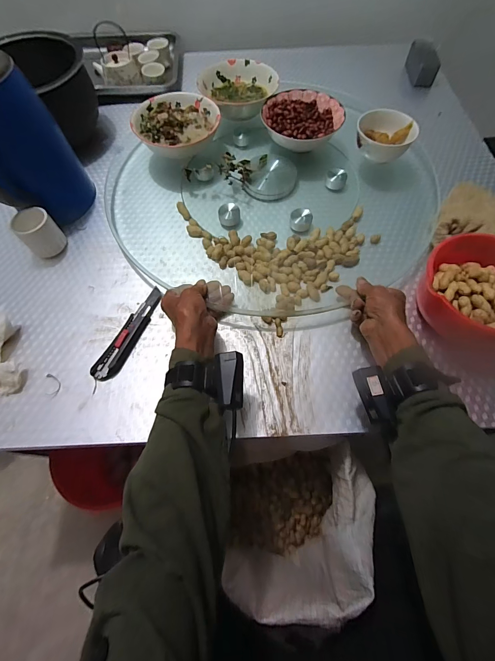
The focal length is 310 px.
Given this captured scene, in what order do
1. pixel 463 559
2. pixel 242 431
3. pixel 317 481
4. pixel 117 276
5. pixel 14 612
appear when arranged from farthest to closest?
pixel 14 612 > pixel 317 481 > pixel 117 276 > pixel 242 431 > pixel 463 559

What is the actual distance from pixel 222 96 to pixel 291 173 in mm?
274

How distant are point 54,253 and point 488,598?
0.739 metres

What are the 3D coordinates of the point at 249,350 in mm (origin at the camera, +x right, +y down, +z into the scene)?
(4, 33, 503)

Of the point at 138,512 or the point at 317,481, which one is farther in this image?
the point at 317,481

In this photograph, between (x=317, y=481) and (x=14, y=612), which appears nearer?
(x=317, y=481)

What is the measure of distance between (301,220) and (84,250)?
0.423 meters

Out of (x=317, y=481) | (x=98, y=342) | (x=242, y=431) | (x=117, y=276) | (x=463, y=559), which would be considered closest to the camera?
(x=463, y=559)

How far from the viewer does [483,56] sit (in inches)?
42.36

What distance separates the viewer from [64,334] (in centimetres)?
52.4

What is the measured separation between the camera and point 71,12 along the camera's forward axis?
1017 millimetres

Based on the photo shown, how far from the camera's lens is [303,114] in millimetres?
649

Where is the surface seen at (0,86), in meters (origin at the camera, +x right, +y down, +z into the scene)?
(-0.371, -0.366, 0.462)

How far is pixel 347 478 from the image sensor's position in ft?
1.588

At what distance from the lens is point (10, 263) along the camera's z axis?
0.584 meters

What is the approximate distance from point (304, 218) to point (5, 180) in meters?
0.507

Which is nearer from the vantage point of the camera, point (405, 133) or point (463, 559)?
point (463, 559)

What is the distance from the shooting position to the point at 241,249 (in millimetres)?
565

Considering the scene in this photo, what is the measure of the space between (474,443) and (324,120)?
66.0 cm

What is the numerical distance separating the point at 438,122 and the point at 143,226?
73.9cm

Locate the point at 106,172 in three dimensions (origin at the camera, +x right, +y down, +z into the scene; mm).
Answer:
(-314, -351, 685)

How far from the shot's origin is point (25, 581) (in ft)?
2.698

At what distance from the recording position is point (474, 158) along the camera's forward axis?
68.8cm
